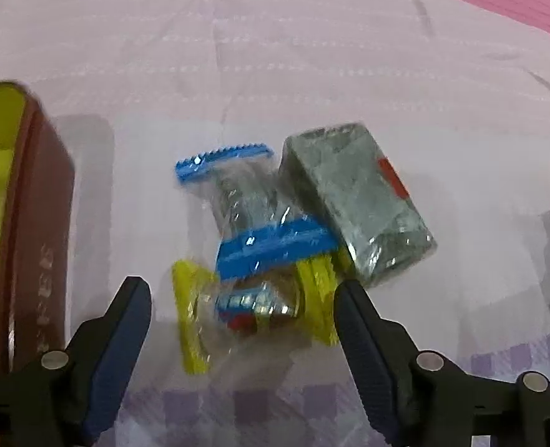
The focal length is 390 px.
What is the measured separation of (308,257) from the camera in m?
0.128

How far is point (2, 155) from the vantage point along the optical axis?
0.144 m

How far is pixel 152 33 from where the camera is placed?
181mm

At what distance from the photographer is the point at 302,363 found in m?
0.137

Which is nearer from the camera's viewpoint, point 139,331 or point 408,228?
point 139,331

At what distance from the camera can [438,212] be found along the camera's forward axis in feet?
0.547

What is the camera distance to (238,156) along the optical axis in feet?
0.502

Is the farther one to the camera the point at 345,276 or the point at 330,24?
the point at 330,24

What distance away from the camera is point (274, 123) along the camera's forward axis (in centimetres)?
17.1

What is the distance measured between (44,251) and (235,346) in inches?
2.98

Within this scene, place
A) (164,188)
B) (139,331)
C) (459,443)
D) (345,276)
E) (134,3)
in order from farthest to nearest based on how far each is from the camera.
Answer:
1. (134,3)
2. (164,188)
3. (345,276)
4. (139,331)
5. (459,443)

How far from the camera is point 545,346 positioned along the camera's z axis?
151 millimetres

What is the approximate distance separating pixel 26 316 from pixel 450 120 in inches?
8.25

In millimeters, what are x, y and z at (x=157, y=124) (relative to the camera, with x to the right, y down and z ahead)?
(-53, -44, 163)

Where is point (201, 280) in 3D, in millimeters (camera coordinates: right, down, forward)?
(-27, 21, 139)

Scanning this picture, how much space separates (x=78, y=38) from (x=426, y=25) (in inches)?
8.52

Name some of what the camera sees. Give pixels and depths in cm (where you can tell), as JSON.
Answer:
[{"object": "blue-ended clear packet", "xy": [246, 211]}, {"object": "gold-lined toffee tin", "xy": [40, 211], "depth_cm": 11.3}, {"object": "yellow-ended candy packet", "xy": [255, 311], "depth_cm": 12.1}, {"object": "grey foil block", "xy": [358, 199], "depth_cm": 13.5}]

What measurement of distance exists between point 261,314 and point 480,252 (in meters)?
0.110
